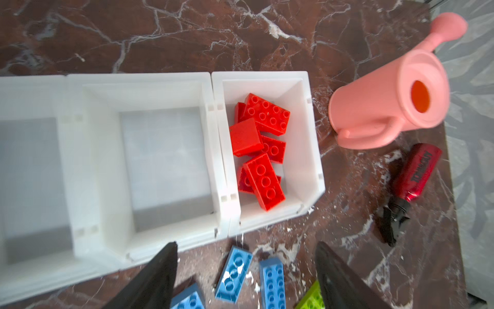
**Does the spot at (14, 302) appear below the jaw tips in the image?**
yes

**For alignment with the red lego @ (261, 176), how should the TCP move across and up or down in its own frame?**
2.3 centimetres right / 3.7 centimetres down

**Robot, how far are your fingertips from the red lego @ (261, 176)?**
around 13.5 centimetres

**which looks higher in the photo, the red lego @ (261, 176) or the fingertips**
the red lego @ (261, 176)

